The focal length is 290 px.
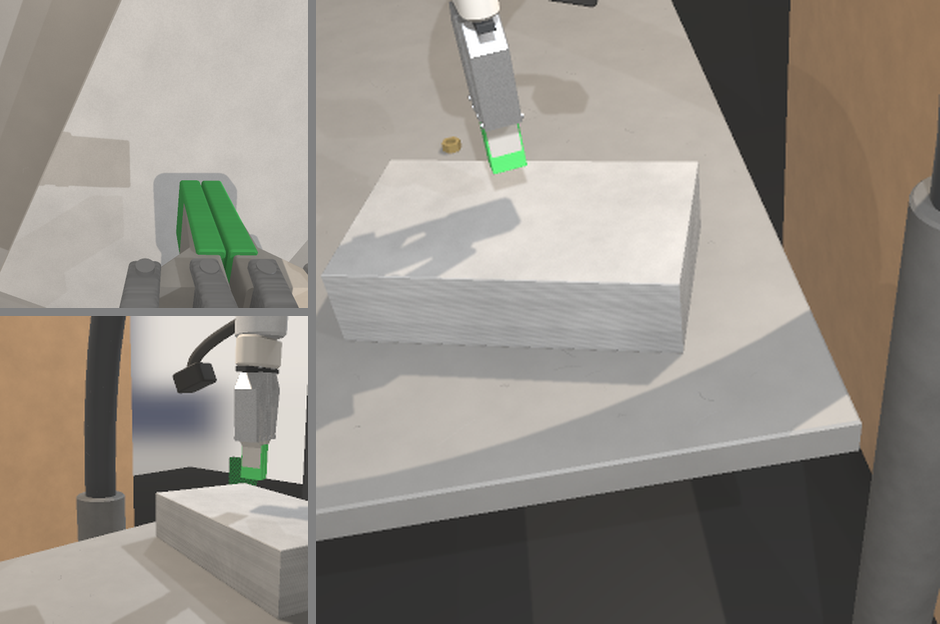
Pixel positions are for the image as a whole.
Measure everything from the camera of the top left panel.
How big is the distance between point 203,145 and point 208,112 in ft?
0.055

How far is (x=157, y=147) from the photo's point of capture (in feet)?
0.486

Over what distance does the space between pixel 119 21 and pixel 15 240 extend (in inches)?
5.12

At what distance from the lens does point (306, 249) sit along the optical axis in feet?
0.833

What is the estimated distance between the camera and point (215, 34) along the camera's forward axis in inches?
5.13

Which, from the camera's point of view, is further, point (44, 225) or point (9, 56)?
point (9, 56)

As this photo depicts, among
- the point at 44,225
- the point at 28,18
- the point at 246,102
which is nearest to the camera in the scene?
the point at 246,102

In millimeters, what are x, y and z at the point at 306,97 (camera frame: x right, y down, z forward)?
(74, -27, 142)

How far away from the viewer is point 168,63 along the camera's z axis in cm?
13.4

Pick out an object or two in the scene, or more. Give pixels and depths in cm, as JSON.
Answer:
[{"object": "box", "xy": [191, 120], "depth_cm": 14.4}]

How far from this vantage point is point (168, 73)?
0.136 m

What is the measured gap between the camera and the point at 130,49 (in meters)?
0.131

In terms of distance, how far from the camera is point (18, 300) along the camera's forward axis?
264 mm

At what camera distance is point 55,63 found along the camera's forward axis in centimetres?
19.3

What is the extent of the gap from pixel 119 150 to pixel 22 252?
0.085 m

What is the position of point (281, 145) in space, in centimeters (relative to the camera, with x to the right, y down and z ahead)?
(6.5, -0.4, 15.0)

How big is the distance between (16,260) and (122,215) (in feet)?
0.229
